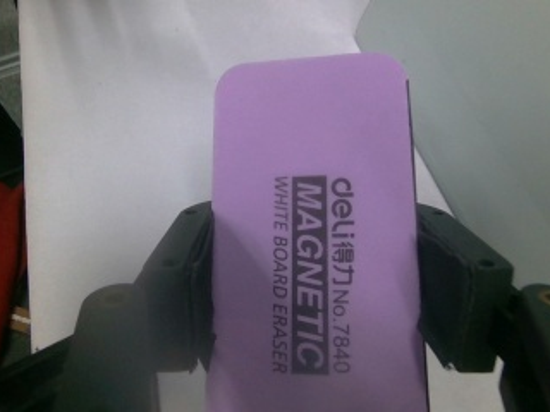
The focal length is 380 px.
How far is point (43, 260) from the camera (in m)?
0.168
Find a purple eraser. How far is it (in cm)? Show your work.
Pixel: (318, 351)
Endpoints: (215, 232), (415, 232)
Span in the image = 415 - 215 = 200 px
Actual span ≈ 4.2 cm
Distance from the camera = focal length * actual span / span in the image = 380 * 4.2 / 200 = 8.0 cm
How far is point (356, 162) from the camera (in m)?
0.081
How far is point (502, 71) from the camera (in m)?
0.133
